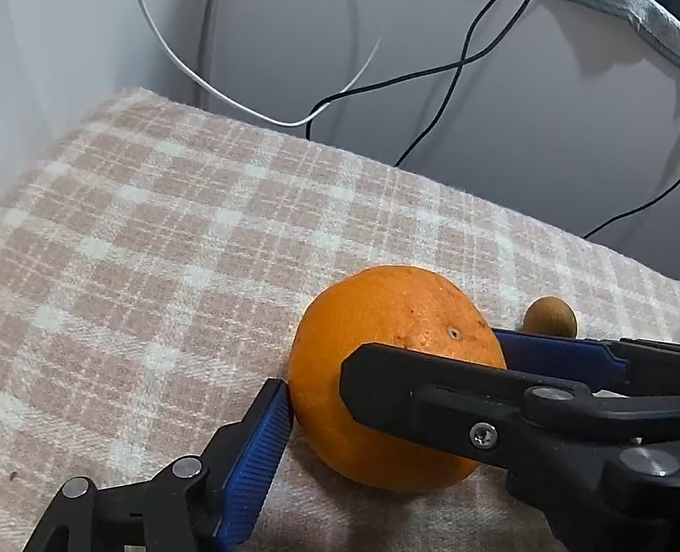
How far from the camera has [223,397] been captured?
0.438ft

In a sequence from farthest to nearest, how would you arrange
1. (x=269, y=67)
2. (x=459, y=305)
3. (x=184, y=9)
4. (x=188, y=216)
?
(x=269, y=67), (x=184, y=9), (x=188, y=216), (x=459, y=305)

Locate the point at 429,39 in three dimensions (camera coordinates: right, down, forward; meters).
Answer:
(0.073, -0.214, 0.320)

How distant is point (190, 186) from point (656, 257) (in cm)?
57.3

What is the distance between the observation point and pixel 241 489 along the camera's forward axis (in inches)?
3.01

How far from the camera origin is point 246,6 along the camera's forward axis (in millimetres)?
316

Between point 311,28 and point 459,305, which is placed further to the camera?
point 311,28

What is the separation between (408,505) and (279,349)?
2.88 inches

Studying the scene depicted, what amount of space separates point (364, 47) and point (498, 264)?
24.9 centimetres

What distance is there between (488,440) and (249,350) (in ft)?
0.34

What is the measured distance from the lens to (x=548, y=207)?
1.407 ft

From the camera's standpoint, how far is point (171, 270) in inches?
6.28

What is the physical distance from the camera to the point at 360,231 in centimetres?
20.2

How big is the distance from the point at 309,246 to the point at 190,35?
0.28 metres

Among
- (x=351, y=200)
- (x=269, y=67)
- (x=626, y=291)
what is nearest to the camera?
(x=351, y=200)

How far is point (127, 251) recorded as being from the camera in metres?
0.16

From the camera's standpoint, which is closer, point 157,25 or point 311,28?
point 157,25

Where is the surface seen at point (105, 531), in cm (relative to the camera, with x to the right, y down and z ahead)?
(-5.1, 5.1, 6.2)

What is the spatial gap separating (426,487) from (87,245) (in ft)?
0.53

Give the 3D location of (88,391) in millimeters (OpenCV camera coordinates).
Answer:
(-89, 39, 119)

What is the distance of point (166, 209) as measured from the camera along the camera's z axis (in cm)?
17.9

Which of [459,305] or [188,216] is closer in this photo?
[459,305]

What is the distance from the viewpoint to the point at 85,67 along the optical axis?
0.620ft
